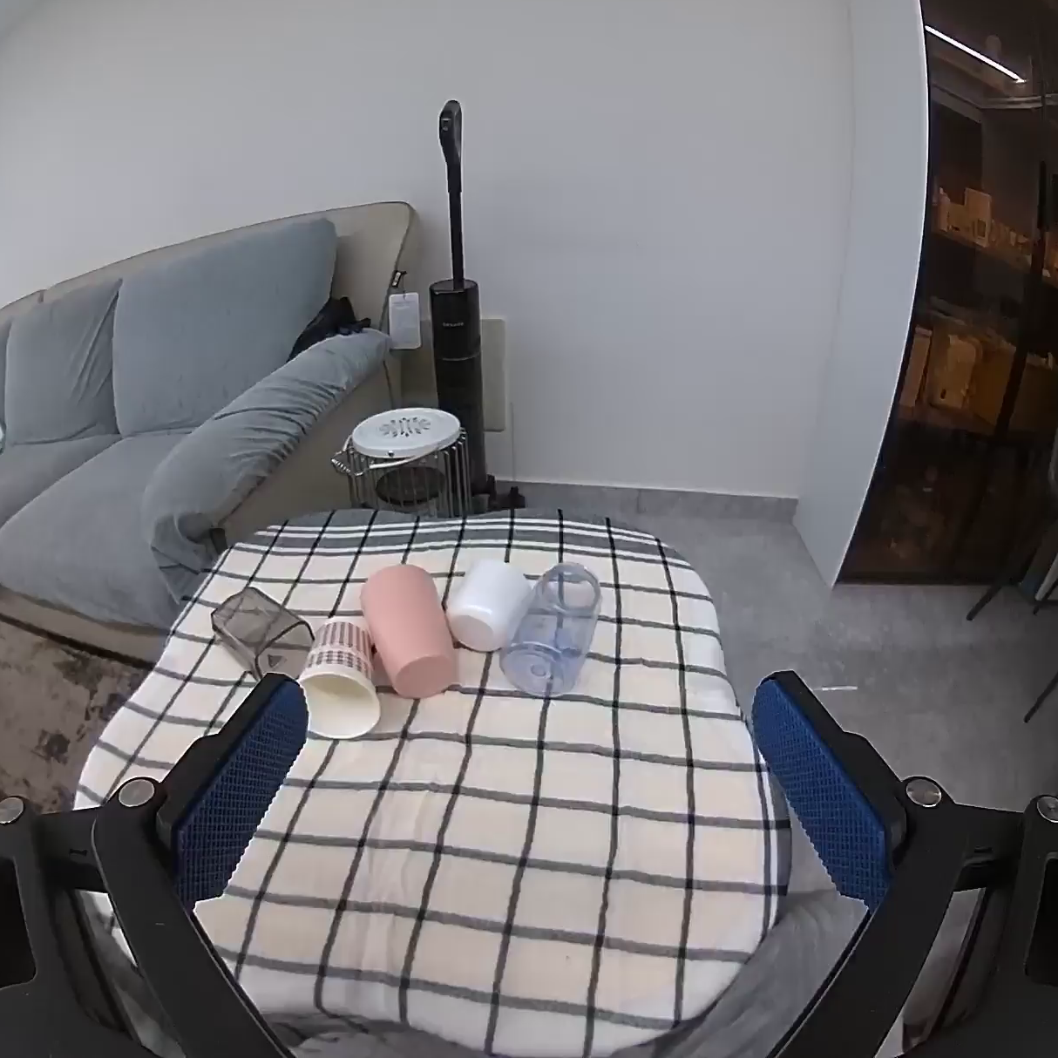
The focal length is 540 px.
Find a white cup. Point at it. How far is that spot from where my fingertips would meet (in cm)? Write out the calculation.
Where the fingertips would meet: pixel (533, 673), depth ≈ 12.9 cm
White cup: pixel (489, 603), depth ≈ 46.0 cm
Forward = object depth − fingertip depth = 46.0 − 12.9 = 33.1 cm
Right of the fingertips ≈ -3.5 cm
Down from the fingertips ≈ 3.1 cm
Straight-line distance = √(forward² + right² + down²) = √(33.1² + (-3.5)² + 3.1²) = 33.4 cm
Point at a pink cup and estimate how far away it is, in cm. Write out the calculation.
Location: (407, 623)
Opposite edges: (375, 643), (445, 618)
Size in pixels = √((445 − 375)² + (643 − 618)²) = 74 px
Real size ≈ 6.3 cm
Depth = focal length × real size ÷ size in pixels = 540 × 6.3 ÷ 74 = 46.0 cm
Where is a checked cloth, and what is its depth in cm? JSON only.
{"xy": [504, 871], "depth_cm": 30.6}
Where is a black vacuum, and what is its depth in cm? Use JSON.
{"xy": [456, 316], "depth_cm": 107.9}
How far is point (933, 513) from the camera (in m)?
1.221
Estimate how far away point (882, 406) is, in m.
1.046
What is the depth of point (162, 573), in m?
0.625
